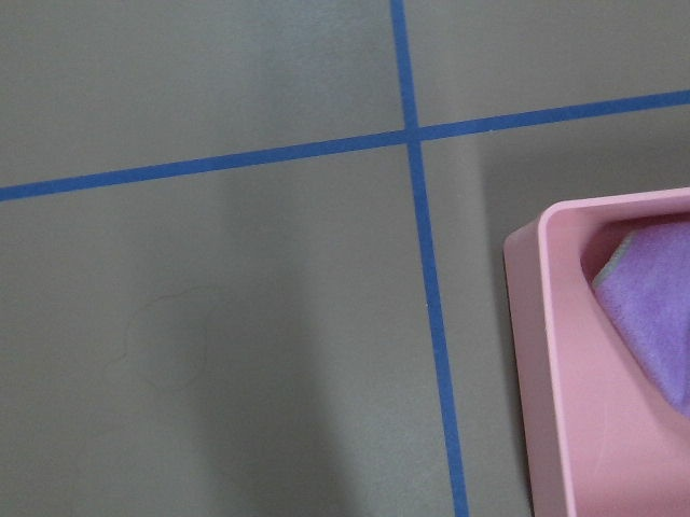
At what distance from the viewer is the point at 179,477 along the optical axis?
0.37 metres

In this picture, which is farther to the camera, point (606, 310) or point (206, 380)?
point (206, 380)

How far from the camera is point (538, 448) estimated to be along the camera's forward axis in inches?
12.42

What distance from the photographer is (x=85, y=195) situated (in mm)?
375

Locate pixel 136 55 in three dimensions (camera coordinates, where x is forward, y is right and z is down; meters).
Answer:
(0.376, -0.159, -0.152)

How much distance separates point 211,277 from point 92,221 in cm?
10.0

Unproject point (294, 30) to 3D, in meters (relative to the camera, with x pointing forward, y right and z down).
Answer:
(0.372, -0.038, -0.169)

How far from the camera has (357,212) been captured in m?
0.37

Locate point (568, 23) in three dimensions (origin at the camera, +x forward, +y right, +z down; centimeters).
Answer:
(36.6, 16.3, -17.2)

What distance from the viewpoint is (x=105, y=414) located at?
1.217ft

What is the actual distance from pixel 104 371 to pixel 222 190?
0.530 feet

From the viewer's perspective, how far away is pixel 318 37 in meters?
0.37

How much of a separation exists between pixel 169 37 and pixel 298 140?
0.412 ft

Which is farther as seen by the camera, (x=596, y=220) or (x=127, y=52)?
(x=127, y=52)

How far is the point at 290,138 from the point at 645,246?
25.7cm

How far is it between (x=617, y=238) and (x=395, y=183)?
16.6 cm

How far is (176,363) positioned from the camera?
37.1cm

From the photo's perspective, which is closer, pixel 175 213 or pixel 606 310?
pixel 606 310

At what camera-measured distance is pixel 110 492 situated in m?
0.37

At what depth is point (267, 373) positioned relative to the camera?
369 millimetres

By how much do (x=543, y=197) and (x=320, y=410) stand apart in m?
0.23
